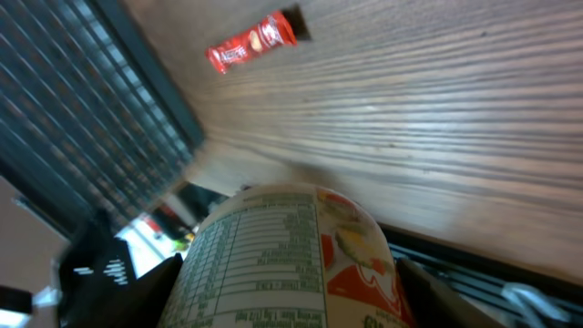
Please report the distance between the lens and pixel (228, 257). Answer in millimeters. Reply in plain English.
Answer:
Looking through the camera, pixel (228, 257) is about 72 mm away.
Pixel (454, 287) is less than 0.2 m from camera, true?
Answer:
no
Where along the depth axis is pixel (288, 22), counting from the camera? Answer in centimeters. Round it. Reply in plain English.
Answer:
The estimated depth of pixel (288, 22) from the camera is 25 cm.
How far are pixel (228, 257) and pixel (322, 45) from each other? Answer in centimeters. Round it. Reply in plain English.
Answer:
The actual distance between pixel (228, 257) and pixel (322, 45) is close to 23 cm.
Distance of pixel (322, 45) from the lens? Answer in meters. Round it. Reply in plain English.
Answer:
Pixel (322, 45) appears at a camera distance of 0.25 m.
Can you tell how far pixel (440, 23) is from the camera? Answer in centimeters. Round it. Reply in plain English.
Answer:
The depth of pixel (440, 23) is 18 cm.
